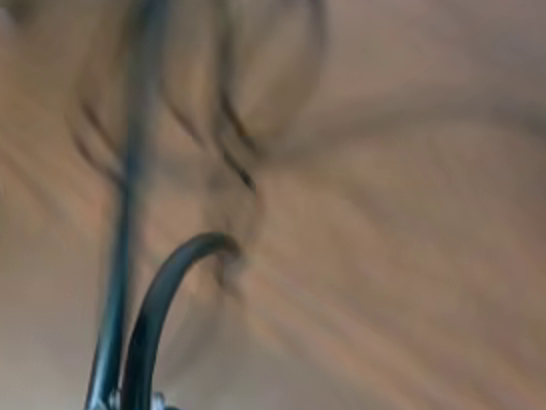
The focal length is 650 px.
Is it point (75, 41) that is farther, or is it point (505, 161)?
point (75, 41)

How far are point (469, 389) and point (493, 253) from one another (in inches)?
2.80

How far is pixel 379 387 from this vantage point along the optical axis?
0.35 meters

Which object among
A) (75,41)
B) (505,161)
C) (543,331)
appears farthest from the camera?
(75,41)

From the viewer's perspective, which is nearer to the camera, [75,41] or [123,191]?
[123,191]

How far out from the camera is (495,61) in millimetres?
404

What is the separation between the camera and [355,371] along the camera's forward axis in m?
0.35

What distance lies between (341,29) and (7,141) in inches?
8.97

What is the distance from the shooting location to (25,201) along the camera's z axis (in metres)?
0.40

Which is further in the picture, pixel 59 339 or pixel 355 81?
pixel 355 81

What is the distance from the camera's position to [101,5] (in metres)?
0.45

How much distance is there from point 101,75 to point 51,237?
11.7 centimetres

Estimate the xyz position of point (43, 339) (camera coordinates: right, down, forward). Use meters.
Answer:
(-0.137, 0.081, 0.370)

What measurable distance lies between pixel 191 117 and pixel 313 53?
83 mm

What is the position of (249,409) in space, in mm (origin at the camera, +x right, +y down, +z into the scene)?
(-13, 109, 347)

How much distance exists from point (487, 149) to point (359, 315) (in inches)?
4.50

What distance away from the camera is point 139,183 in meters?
0.40

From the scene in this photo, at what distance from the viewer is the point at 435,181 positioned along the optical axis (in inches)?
15.07

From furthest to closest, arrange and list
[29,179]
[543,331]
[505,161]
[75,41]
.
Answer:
1. [75,41]
2. [29,179]
3. [505,161]
4. [543,331]

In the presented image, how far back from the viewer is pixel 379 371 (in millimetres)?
350

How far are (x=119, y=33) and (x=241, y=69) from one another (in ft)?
0.30

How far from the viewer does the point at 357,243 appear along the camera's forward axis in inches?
14.73

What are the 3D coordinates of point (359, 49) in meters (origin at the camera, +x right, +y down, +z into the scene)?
(0.048, -0.093, 0.416)
